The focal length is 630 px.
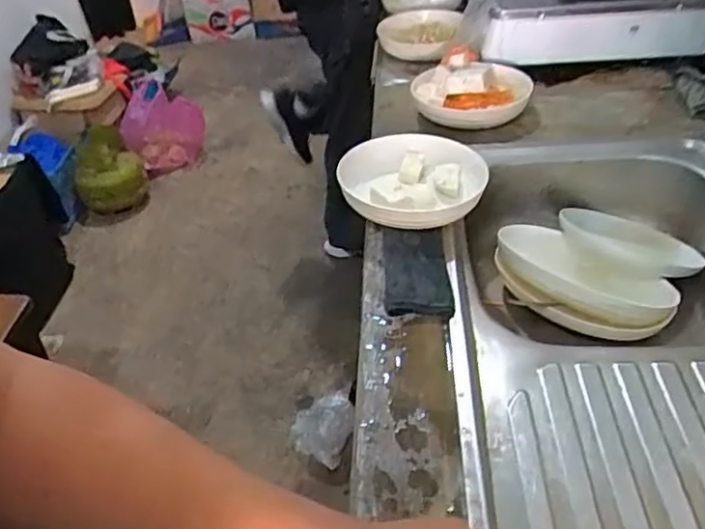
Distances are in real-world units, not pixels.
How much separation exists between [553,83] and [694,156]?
342 millimetres

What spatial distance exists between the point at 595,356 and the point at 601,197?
0.386 m

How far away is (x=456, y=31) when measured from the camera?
3.707 feet

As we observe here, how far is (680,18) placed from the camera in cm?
105.2

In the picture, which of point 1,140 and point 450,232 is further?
point 1,140

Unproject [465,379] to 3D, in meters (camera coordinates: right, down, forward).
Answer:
(0.108, 0.111, 0.601)

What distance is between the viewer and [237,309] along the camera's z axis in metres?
2.002

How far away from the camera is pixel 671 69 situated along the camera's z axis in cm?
108.5

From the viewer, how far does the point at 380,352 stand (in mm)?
641

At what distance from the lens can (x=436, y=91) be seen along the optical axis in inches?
39.51

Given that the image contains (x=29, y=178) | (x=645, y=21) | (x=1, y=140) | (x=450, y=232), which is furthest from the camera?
(x=1, y=140)

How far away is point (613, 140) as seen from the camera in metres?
0.935

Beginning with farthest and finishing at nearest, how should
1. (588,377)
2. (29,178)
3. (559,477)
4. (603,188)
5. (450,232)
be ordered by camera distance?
(29,178) → (603,188) → (450,232) → (588,377) → (559,477)

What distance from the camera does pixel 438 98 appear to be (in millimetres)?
987

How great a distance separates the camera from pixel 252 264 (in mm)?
2121

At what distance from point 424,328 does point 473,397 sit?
0.333 ft

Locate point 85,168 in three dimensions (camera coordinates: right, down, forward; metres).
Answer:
(-0.972, -0.350, 2.277)

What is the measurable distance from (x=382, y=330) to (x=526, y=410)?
169mm

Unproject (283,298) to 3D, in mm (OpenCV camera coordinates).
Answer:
(-220, 109, 1988)

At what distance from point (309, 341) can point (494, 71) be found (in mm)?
1089

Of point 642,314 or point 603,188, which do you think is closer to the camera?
point 642,314

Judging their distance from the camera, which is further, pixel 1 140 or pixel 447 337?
pixel 1 140

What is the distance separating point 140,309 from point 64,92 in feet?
3.261
